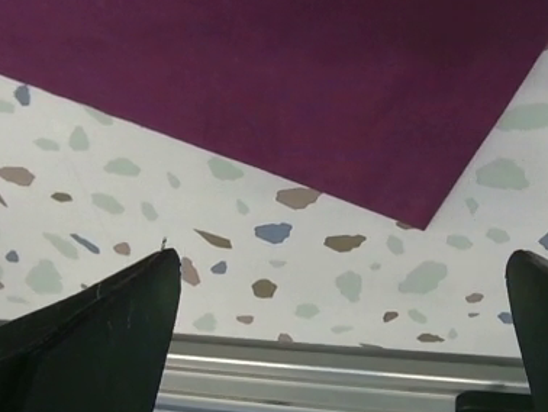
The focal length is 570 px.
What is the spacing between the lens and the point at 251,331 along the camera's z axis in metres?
0.317

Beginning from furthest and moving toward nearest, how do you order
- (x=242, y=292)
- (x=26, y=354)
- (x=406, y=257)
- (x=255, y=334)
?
(x=255, y=334), (x=242, y=292), (x=406, y=257), (x=26, y=354)

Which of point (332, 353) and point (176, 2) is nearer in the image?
point (176, 2)

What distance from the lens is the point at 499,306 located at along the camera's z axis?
0.833ft

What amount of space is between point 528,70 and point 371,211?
0.087 meters

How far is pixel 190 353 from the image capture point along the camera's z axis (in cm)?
34.7

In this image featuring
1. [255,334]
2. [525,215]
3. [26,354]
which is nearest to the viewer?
[26,354]

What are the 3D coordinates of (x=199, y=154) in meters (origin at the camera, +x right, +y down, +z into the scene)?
(-0.030, -0.021, 0.237)

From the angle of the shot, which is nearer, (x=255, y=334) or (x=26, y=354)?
(x=26, y=354)

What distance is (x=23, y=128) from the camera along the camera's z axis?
0.829ft

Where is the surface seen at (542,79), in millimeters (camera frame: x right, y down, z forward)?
(87, -41, 174)

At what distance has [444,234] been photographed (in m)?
0.232

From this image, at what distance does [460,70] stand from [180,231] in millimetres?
151

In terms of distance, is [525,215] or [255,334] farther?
[255,334]

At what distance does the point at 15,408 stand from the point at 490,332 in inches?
9.29

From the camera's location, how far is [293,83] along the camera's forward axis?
0.200 meters

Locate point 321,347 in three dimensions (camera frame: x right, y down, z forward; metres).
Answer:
(0.026, 0.077, 0.314)

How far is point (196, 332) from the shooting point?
0.332 meters

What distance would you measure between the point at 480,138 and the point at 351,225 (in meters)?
0.070

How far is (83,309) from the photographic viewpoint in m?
0.105

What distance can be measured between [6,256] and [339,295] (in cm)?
18.1

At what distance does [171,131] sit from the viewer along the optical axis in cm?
22.9

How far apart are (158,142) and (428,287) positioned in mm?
134
